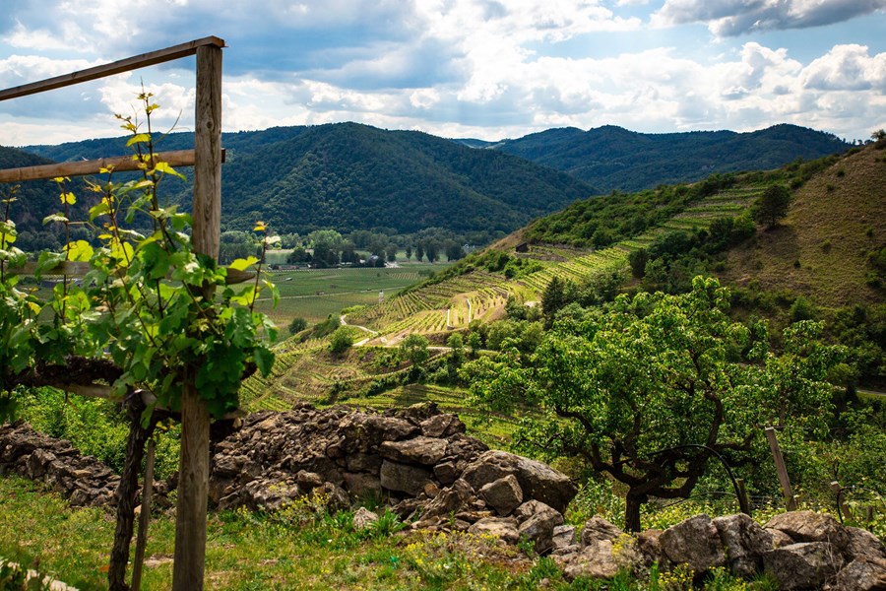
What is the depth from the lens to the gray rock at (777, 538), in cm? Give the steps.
Edge pixels: (764, 529), (794, 542)
Real span across the view: about 30.4 cm
Span in the image = sqrt((794 - 764)^2 + (542 - 529)^2) = 33 px
Focal length: about 620 px
Distance = focal length * real span / span in the image = 620 * 30.4 / 33 = 571.2 cm
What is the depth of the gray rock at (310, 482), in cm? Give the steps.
Edge pixels: (295, 480), (322, 480)
Real span across the view: about 39.0 cm
Span in the image = 322 - 295 = 27 px
Distance = focal length * real span / span in the image = 620 * 39.0 / 27 = 895.6 cm
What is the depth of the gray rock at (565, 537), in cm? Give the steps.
Edge pixels: (565, 524), (565, 552)
Real span across the view: about 28.9 cm
Span in the image = 552 - 524 = 28 px
Distance = focal length * real span / span in the image = 620 * 28.9 / 28 = 639.9 cm
